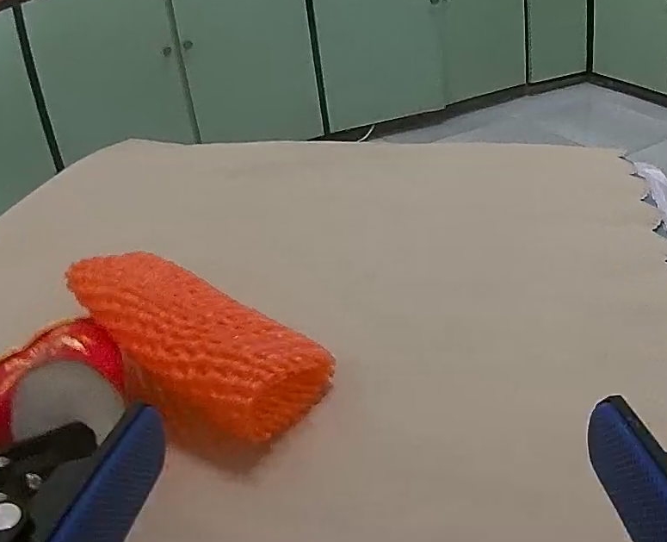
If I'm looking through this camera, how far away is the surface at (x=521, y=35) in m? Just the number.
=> 1.904
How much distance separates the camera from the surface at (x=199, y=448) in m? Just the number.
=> 0.200
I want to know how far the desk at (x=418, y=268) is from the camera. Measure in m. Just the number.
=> 0.278
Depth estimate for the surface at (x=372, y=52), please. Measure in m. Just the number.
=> 1.682
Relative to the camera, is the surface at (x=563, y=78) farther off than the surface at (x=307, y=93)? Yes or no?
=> Yes.
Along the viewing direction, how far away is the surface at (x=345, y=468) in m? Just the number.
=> 0.184
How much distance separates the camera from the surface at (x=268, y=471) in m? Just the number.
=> 0.188
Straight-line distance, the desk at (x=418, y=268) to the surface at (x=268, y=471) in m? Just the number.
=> 0.137
